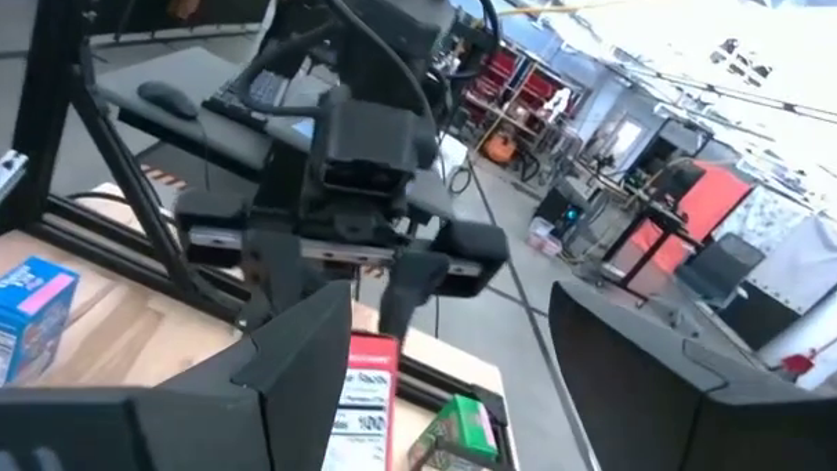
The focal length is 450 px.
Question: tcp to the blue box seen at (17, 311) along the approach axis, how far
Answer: approximately 0.210m

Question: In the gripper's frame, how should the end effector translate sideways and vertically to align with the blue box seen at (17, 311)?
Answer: left: 0.326m / down: 0.133m

